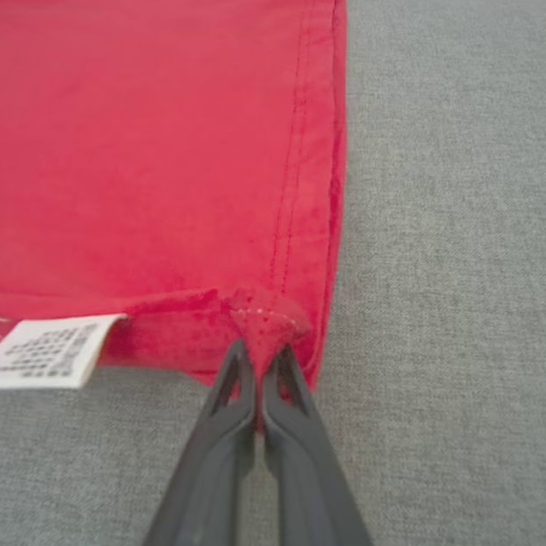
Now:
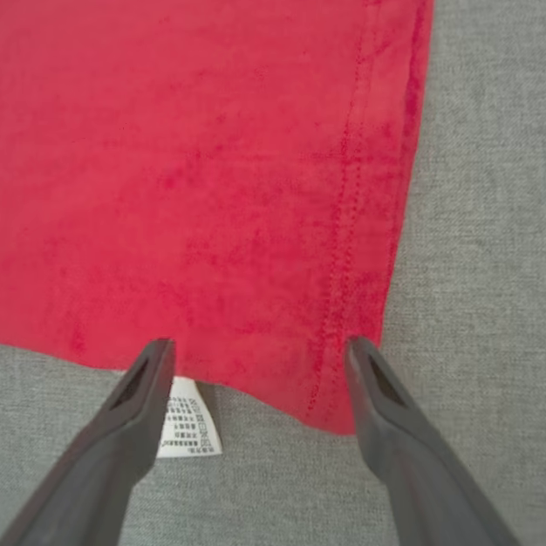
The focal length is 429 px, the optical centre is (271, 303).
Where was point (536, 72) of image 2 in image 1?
[403, 422]
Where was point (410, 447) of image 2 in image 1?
on the gripper
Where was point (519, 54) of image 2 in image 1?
[386, 396]
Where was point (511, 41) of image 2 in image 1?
[379, 378]
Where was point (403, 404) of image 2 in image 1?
on the gripper
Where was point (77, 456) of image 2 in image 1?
on the gripper
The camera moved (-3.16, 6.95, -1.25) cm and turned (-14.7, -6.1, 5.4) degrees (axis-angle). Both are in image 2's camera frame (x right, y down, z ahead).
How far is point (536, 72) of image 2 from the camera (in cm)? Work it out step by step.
Same point in image 1: (403, 422)
Lens distortion: too large to triangulate
Depth ≈ 12.9 cm
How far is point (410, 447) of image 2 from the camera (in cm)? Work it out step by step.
Same point in image 1: it moves with the camera, so can't triangulate
Depth ≈ 7.8 cm
